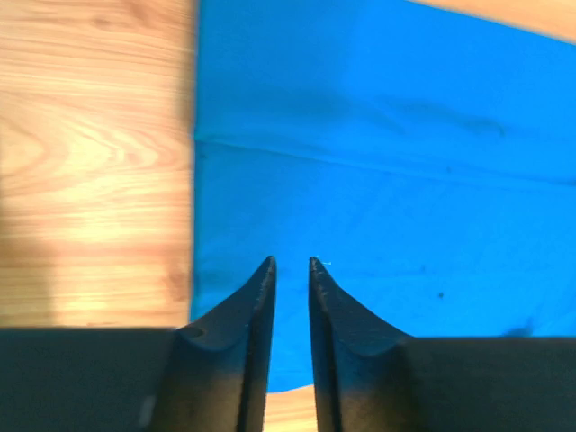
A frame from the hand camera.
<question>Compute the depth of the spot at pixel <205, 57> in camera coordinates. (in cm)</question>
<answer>20.8</answer>
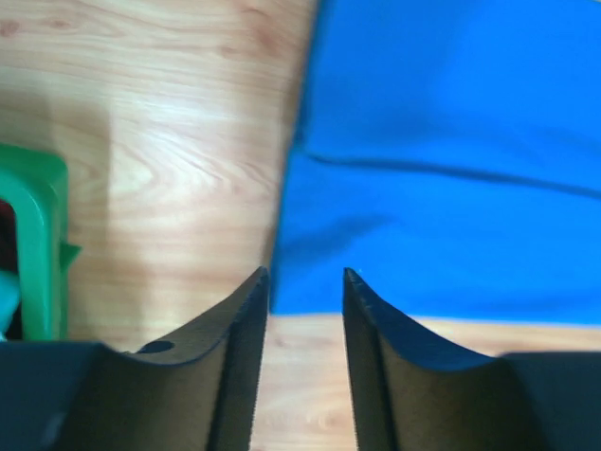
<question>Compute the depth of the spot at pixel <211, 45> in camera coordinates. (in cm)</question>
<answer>18.1</answer>
